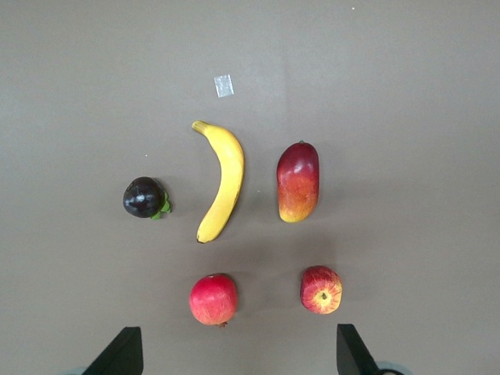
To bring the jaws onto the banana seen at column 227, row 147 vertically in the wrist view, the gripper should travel 12.4 cm up.
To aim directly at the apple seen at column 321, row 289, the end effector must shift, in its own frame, down.
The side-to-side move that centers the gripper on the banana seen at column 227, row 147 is 4.2 cm left.
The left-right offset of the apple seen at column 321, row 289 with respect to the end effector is 10.0 cm right.
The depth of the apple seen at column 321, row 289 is 50.1 cm.
